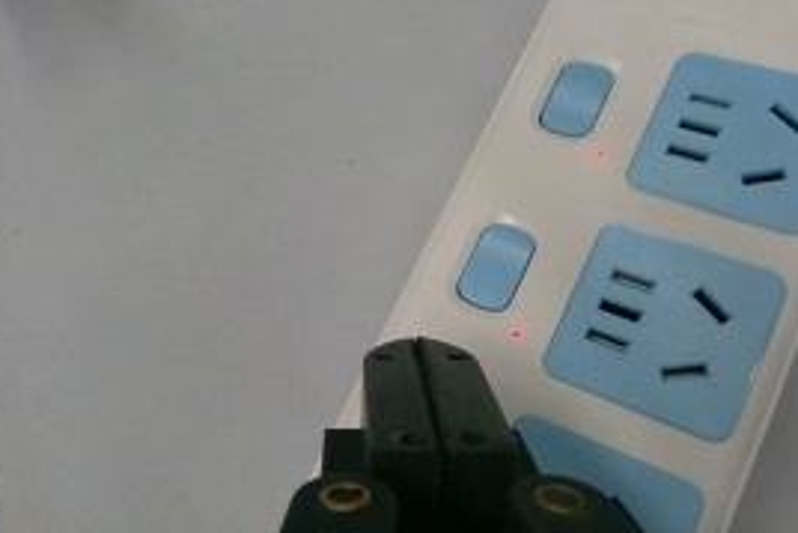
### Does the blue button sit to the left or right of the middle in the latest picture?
right

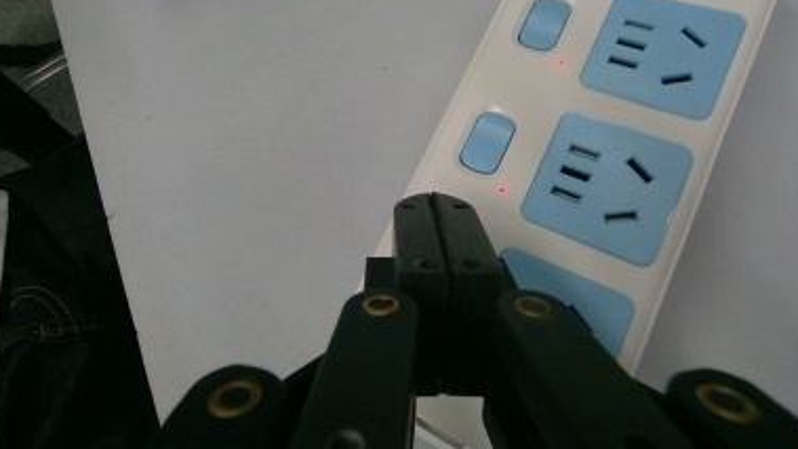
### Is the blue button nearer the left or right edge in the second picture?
right

